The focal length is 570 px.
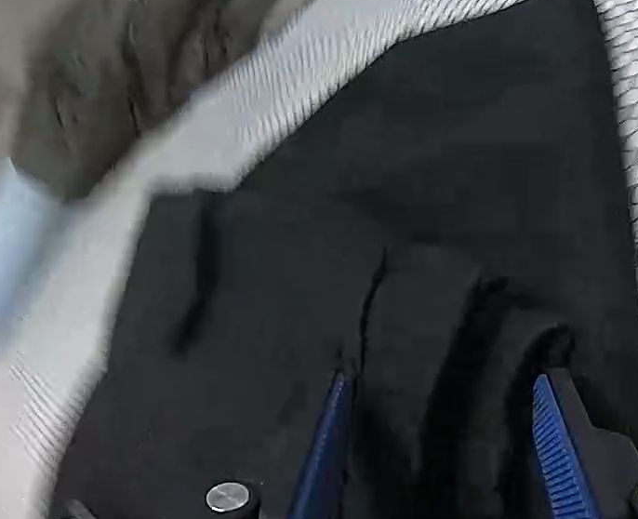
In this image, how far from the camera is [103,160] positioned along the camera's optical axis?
0.830m

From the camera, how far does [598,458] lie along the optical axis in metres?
0.078

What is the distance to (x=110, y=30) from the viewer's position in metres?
0.735

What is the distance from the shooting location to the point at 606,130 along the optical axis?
0.170 metres

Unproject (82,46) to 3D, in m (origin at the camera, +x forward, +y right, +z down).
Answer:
(0.789, -0.379, -0.317)

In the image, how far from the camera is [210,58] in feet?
2.157

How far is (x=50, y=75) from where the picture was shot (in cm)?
96.1

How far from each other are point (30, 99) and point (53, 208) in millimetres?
226

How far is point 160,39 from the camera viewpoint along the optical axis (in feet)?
2.185

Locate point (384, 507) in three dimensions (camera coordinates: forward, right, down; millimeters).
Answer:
(127, 14, 59)

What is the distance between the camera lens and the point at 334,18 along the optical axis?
47.7cm

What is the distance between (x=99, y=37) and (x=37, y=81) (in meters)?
0.323
